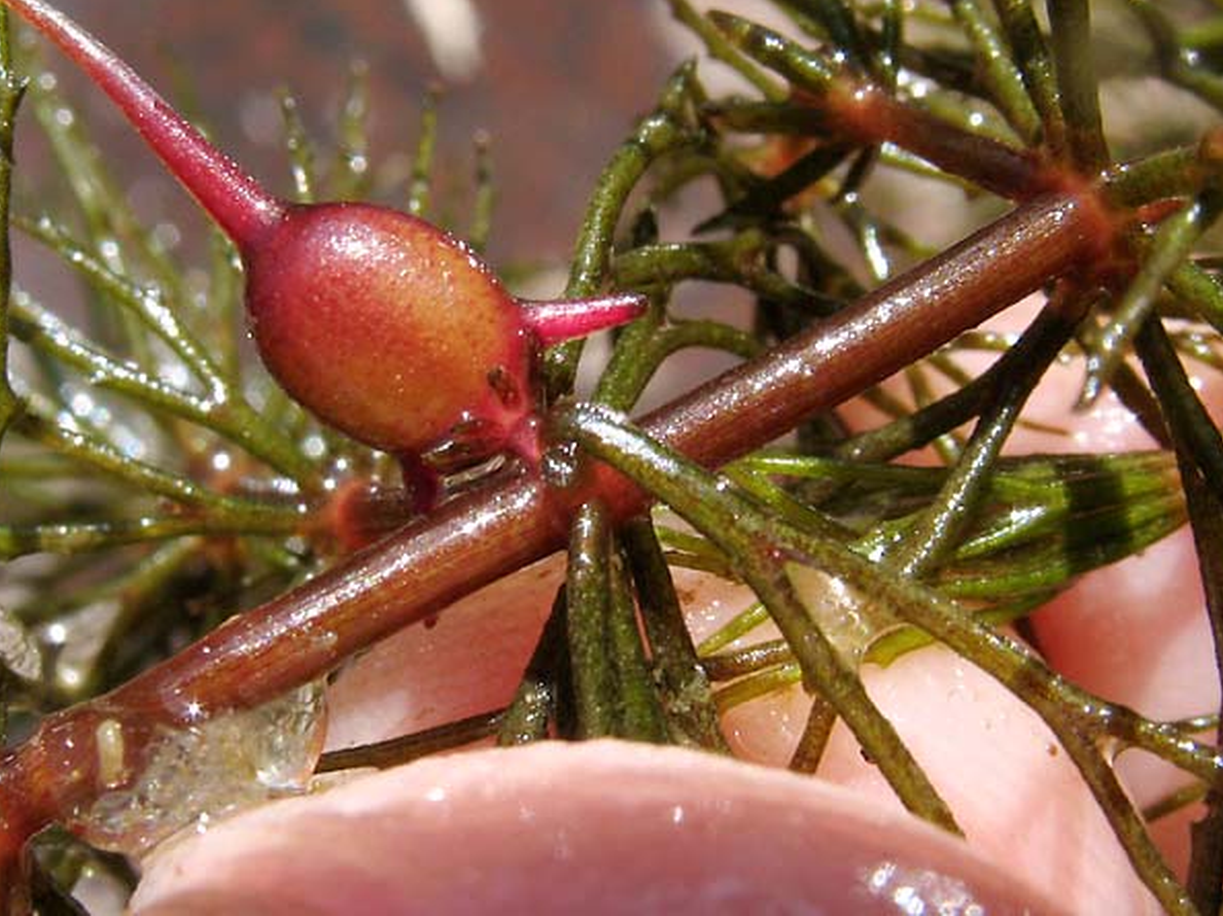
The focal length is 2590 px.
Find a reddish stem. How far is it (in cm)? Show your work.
Position in the image: (546, 515)
Edge pixels: (3, 787), (1106, 210)
Apparent span = sqrt((1106 - 3)^2 + (787 - 210)^2) = 1245 px
Real span: about 1.9 cm
Depth = focal length * real span / apparent span = 2590 * 1.9 / 1245 = 4.0 cm
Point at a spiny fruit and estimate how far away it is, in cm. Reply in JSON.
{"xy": [359, 297], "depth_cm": 3.7}
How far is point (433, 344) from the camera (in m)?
0.04
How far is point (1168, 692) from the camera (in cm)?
5.0
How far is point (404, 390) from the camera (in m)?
0.04
